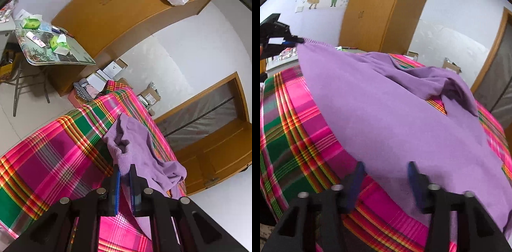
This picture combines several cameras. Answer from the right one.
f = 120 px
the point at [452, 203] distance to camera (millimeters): 57
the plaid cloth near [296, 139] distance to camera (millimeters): 124
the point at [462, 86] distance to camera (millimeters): 263
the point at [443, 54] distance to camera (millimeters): 1133
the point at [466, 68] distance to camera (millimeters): 1038
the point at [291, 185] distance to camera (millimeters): 84
